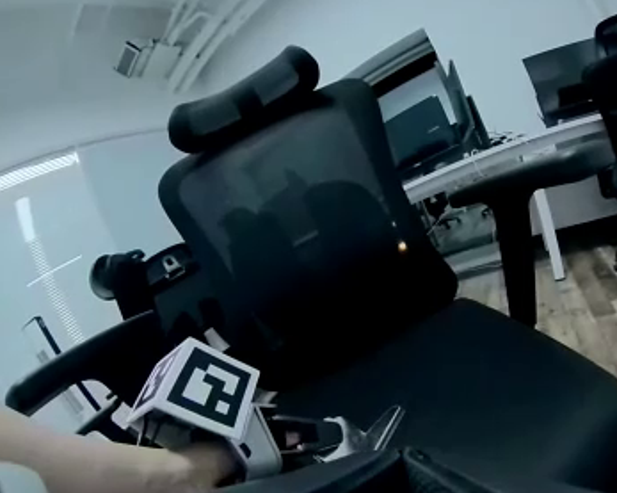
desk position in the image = (566,132)
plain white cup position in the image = Not in view
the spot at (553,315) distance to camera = 773 millimetres
